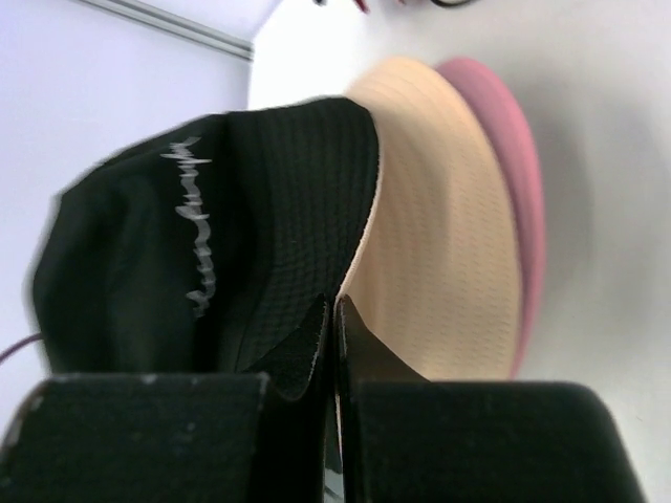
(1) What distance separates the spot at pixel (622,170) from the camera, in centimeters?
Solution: Approx. 24.8 centimeters
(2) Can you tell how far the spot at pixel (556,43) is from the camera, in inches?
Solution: Approx. 11.5 inches
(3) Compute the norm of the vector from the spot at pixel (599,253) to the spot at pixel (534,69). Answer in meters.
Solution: Approx. 0.147 meters
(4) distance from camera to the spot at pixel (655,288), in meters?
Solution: Approx. 0.229 meters
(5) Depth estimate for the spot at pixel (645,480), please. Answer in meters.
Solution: Approx. 0.226 meters
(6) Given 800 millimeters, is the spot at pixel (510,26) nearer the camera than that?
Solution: Yes
